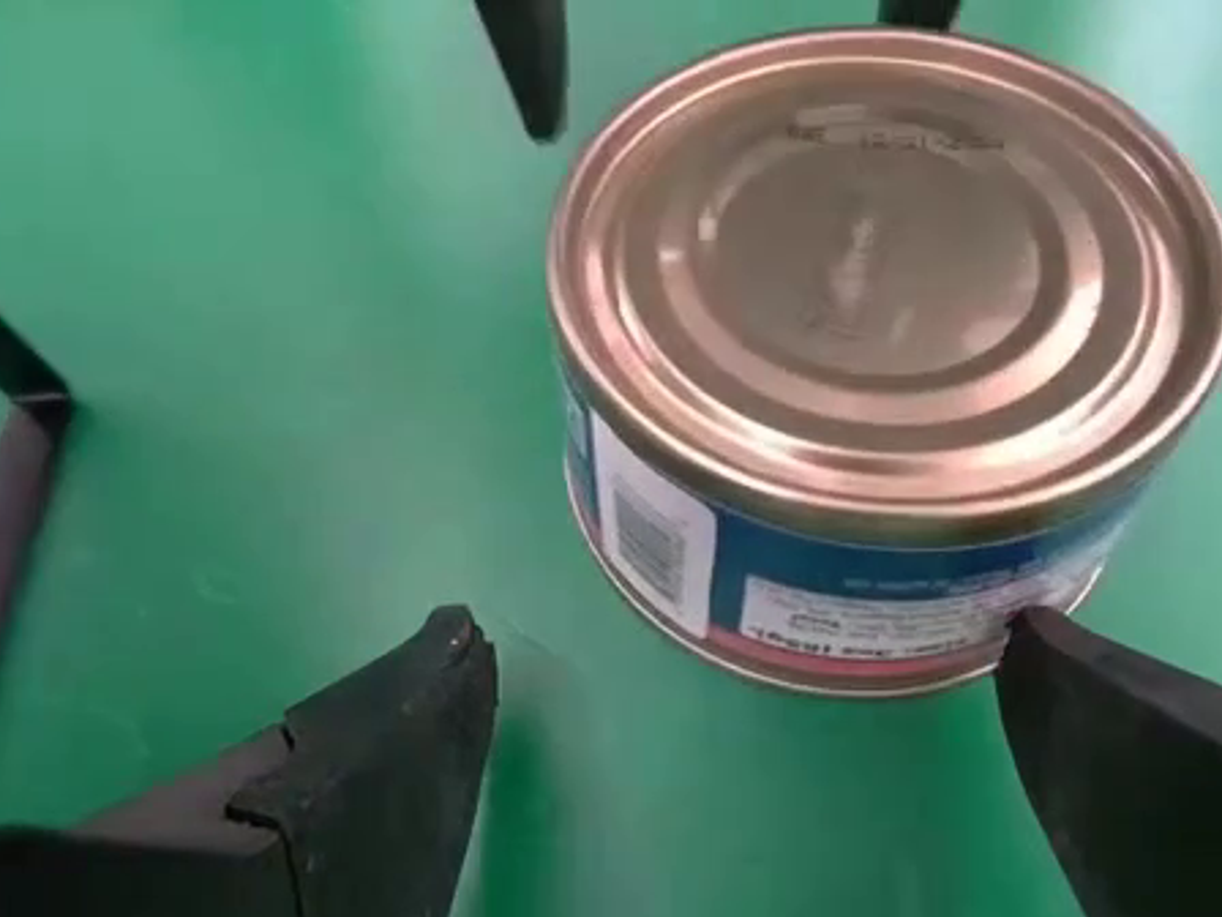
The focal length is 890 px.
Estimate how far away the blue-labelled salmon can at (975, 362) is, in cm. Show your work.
Physical size: about 6.7 cm
Edge pixels: (560, 362), (1220, 362)
Size in the image = 1220 - 560 = 660 px
Distance from the camera = focal length * physical size / size in the image = 890 * 6.7 / 660 = 9.0 cm
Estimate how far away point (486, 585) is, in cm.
12.8
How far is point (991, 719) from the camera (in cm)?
11.7
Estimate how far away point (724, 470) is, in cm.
8.5
